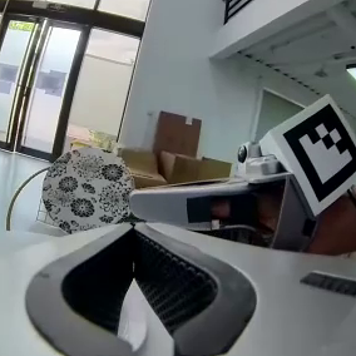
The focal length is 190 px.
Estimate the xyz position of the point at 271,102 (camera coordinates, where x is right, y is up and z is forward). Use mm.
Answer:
(1843, 1354, 3401)

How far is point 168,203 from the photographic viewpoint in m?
0.152

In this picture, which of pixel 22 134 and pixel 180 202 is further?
pixel 22 134

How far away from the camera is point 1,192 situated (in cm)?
138.3

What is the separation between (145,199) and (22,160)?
2.995 metres

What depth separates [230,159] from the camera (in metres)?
3.338

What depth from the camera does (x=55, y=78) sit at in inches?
89.65

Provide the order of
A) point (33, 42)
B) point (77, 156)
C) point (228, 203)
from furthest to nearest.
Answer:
point (33, 42) > point (77, 156) > point (228, 203)

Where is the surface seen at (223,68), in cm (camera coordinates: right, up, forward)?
(83.5, 176.1, 284.1)

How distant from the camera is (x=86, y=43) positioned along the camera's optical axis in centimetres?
225.8

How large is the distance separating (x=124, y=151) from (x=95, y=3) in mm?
2592

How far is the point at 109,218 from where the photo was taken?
2.575 ft

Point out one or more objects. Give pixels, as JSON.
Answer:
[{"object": "black-and-white marker cube", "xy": [325, 148]}]

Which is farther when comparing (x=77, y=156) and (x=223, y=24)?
(x=223, y=24)

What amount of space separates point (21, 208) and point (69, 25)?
2.876m

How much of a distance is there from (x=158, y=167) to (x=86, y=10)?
279.8 centimetres

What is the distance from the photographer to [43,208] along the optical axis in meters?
0.711

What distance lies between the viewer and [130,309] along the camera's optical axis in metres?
0.299
